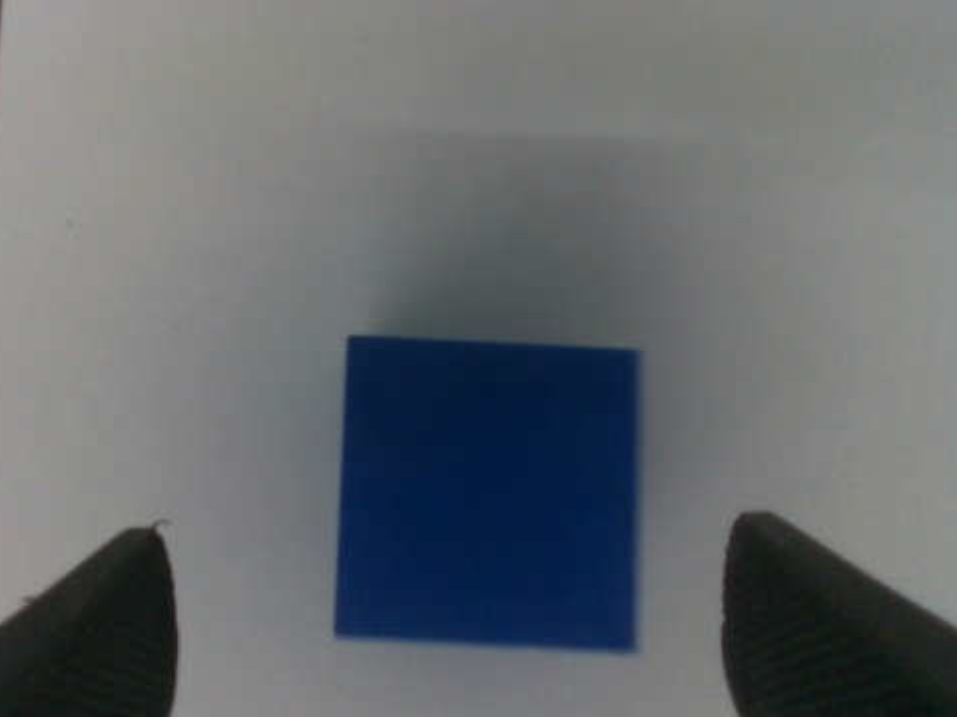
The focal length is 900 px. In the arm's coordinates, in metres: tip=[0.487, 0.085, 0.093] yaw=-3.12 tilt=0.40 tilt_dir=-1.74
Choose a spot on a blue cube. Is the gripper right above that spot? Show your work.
Blue cube: pixel (489, 445)
Spot straight below the gripper: (422, 542)
Gap right in the picture: about 0.012 m
Gap up in the picture: about 0.017 m
Picture right, in the arm's axes = (cos(yaw), sin(yaw)) = (cos(-3.12), sin(-3.12)) = (-1.000, -0.022)
Picture up, in the arm's axes = (-sin(yaw), cos(yaw)) = (0.022, -1.000)
Move = gap right * picture right + gap up * picture up = 0.012 * (-1.000, -0.022) + 0.017 * (0.022, -1.000) = (-0.012, -0.017) m
New position = tip + move = (0.487, 0.085) + (-0.012, -0.017) = (0.475, 0.068) m
Distance to move = sqrt((-0.012)^2 + (-0.017)^2) = 0.021 m
Lined up (within 0.02 m)? 0.021 >= 0.02, so no
